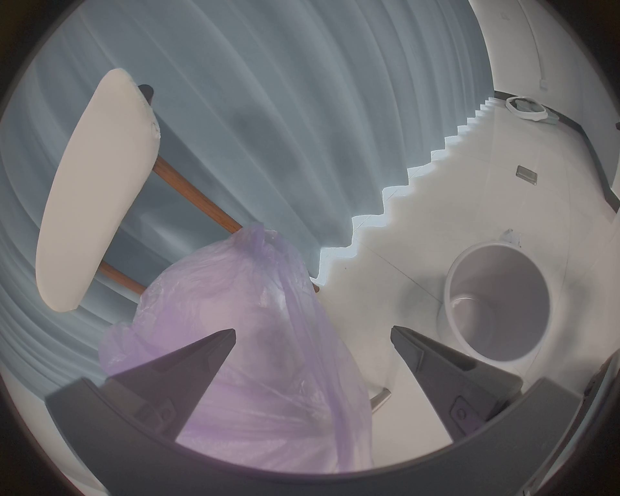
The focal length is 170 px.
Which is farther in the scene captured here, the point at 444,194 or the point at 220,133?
the point at 444,194

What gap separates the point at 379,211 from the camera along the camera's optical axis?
0.662 metres

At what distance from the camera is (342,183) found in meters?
0.556

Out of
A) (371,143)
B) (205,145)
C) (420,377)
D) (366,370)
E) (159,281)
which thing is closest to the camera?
(420,377)

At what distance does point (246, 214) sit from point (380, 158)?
0.554 metres

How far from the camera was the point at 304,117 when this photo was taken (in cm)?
35.5

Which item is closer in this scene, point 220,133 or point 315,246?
point 220,133

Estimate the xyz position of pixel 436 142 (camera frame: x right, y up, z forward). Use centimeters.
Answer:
(63.8, 53.2, 62.0)

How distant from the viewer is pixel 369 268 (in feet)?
1.944

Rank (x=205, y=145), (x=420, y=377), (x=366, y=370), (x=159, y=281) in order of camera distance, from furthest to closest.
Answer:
(x=366, y=370)
(x=205, y=145)
(x=159, y=281)
(x=420, y=377)

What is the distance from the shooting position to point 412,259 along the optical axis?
0.554 metres

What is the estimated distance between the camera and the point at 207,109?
0.877ft

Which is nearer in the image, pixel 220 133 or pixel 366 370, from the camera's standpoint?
pixel 220 133

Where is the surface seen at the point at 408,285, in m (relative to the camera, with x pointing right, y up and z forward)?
(0.320, -0.121, 0.489)

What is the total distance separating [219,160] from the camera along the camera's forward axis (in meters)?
0.324

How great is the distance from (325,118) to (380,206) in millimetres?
398

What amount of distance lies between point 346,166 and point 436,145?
1.900 ft

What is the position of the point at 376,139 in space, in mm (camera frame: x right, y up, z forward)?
(246, 403, 523)

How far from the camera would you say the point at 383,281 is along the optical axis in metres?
0.540

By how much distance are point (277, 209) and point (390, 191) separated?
605 millimetres

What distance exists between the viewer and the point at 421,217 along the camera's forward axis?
0.630 m

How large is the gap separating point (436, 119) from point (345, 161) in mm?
549

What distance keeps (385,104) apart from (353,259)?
23.45 inches
